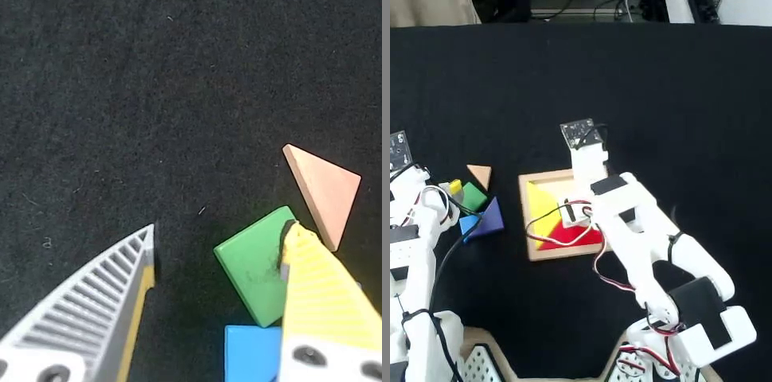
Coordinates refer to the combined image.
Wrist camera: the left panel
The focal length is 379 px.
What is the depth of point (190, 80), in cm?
17.2
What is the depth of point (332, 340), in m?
0.083
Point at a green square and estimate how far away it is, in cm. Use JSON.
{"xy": [249, 270], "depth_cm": 15.0}
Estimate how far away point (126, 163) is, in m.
0.162
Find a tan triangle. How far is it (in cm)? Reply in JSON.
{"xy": [324, 191], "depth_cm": 16.4}
